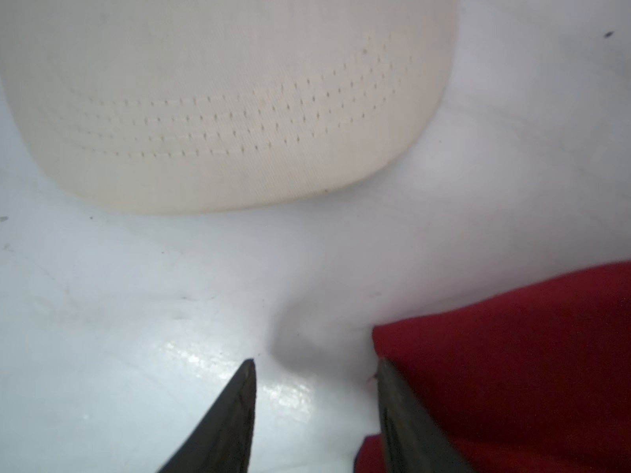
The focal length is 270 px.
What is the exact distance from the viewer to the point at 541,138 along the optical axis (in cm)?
9.9

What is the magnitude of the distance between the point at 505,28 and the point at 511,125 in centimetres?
3.3

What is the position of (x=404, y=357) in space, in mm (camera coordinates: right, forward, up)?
(34, 103, -43)

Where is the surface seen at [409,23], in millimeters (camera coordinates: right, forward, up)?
(31, 84, 65)

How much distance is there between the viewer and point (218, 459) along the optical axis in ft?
0.206

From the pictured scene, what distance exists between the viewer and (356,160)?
8.6 centimetres

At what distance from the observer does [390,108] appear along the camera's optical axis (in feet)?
0.284

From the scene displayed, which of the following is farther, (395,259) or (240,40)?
(395,259)

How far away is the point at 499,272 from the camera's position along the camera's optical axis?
0.341 feet

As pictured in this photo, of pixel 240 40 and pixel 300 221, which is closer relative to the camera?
pixel 240 40

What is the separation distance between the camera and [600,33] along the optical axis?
0.313 ft

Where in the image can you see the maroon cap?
(560, 348)

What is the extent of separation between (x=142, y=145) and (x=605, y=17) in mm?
169

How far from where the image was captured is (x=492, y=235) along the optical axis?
0.336 feet

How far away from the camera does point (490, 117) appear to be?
98 millimetres

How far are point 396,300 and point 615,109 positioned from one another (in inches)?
4.19

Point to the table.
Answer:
(110, 306)

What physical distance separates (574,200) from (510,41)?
2.42 inches
